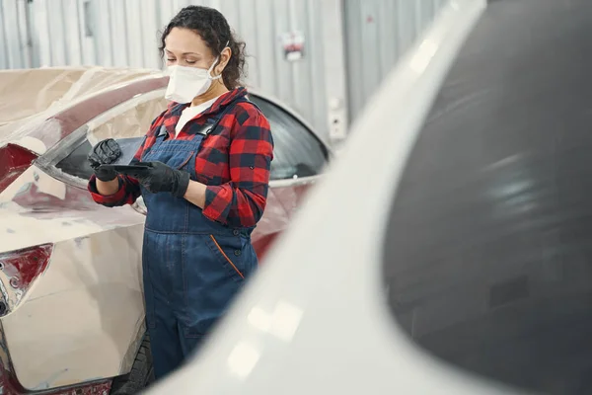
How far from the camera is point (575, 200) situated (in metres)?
0.91

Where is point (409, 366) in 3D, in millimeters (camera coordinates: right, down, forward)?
(100, 148, 659)

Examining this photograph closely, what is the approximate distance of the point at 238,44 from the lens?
7.59ft

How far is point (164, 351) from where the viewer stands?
7.05 feet

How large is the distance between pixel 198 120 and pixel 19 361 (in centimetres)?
79

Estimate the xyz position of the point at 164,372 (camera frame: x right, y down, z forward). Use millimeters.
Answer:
(-376, 500, 2150)

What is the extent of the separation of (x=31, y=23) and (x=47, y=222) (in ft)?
20.3

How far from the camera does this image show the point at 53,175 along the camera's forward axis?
7.22 ft

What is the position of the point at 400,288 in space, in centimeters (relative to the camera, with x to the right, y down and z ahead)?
(10, 9, 74)

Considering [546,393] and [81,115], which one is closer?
[546,393]

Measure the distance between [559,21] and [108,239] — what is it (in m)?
1.46

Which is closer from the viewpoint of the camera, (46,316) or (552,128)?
(552,128)

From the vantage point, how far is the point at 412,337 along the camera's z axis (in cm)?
71

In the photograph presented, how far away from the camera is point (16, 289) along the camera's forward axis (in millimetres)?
1901

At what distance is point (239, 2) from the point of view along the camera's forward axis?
20.2 ft

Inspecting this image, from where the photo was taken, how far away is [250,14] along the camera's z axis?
20.0 feet

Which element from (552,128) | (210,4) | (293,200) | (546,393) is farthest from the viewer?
(210,4)

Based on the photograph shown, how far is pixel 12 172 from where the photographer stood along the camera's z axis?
2129mm

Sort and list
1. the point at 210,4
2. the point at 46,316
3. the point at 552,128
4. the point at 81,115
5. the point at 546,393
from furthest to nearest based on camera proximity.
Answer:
the point at 210,4, the point at 81,115, the point at 46,316, the point at 552,128, the point at 546,393

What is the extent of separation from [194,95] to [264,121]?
0.23 meters

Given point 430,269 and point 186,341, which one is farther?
point 186,341

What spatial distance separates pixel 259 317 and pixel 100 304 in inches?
56.9

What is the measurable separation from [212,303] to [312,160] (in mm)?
1438
